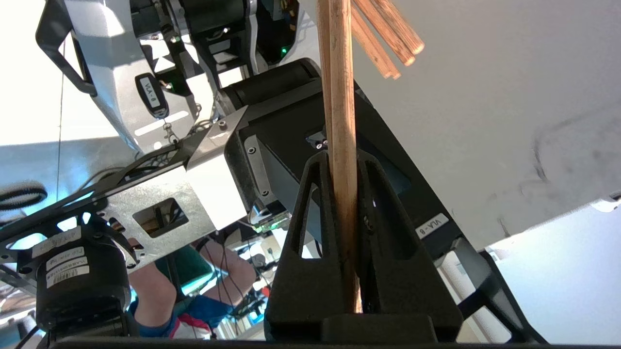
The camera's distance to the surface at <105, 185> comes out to 364 millimetres.
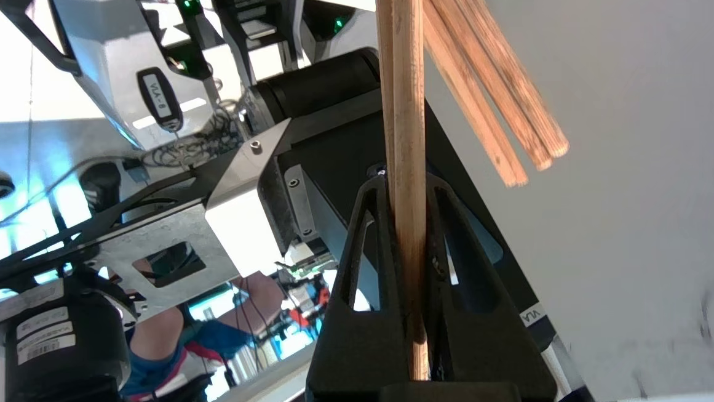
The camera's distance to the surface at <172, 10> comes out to 572 millimetres.
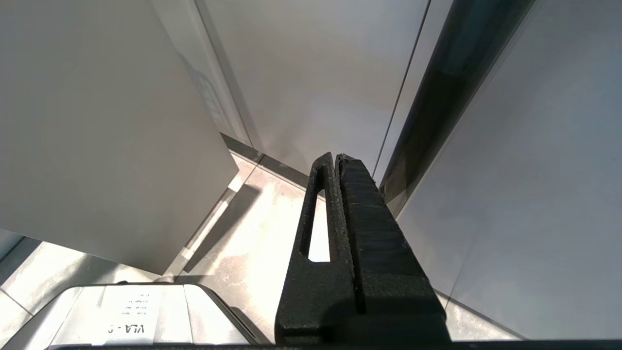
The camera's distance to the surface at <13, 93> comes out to 310 millimetres.
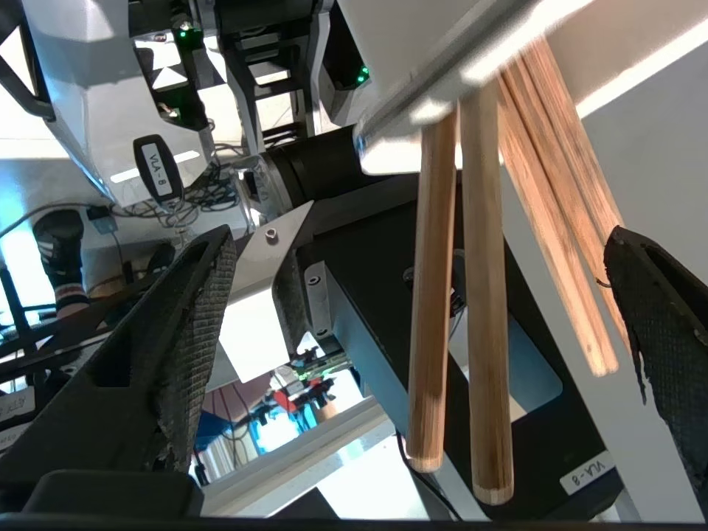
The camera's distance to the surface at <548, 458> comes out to 292 millimetres.
